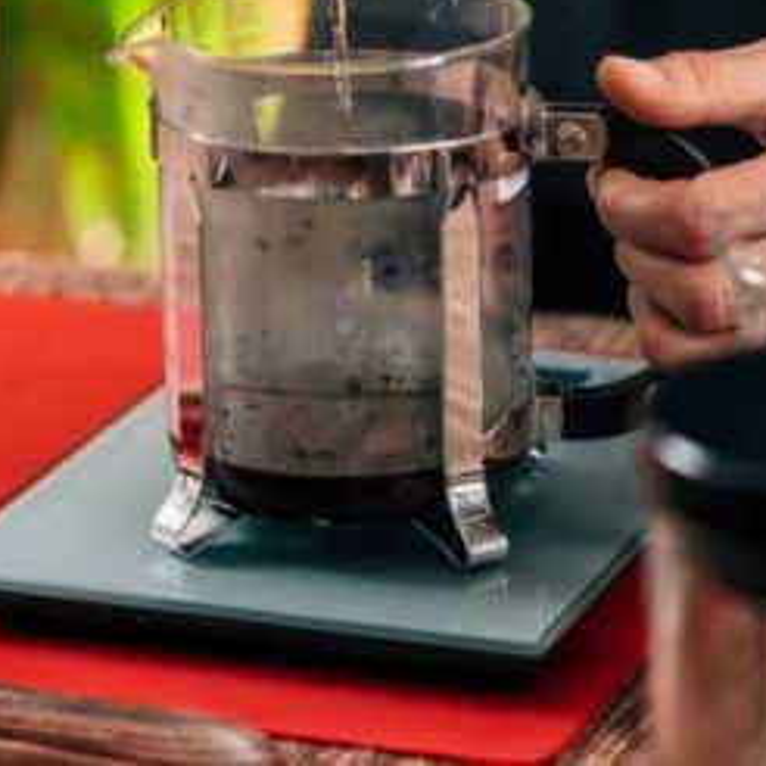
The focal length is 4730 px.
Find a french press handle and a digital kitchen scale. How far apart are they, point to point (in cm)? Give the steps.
French press handle: pixel (661, 169), depth ≈ 128.1 cm
Digital kitchen scale: pixel (294, 565), depth ≈ 126.2 cm
Difference across the image ≈ 14.4 cm
Depth difference = 128.1 - 126.2 = 1.9 cm
Distance = √(difference across the image² + depth difference²) = √(14.4² + 1.9²) = 14.5 cm
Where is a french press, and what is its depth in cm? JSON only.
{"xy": [359, 250], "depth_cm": 124.2}
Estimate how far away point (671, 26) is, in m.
1.628
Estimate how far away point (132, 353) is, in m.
1.469
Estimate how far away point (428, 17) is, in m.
1.333
